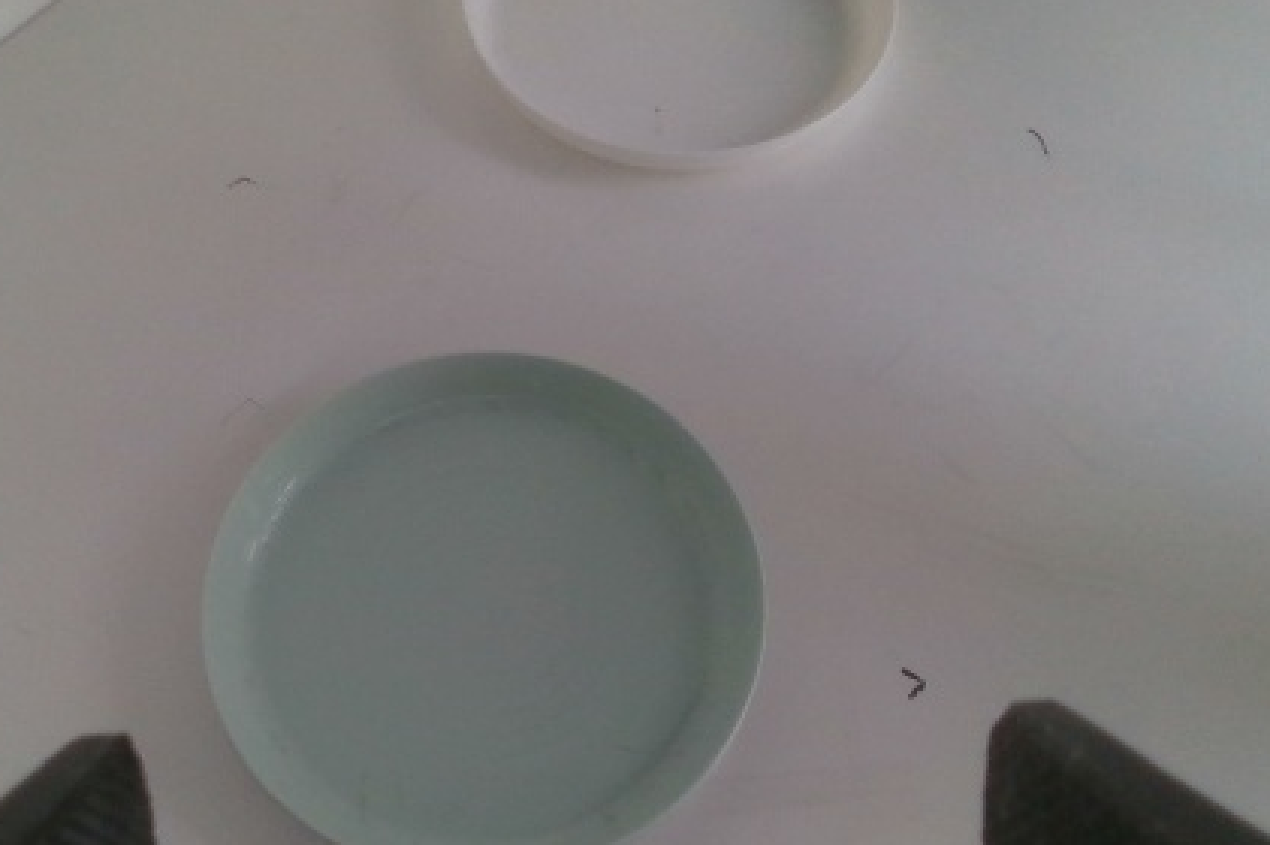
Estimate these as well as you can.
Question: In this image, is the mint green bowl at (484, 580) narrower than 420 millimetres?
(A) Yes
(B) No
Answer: A

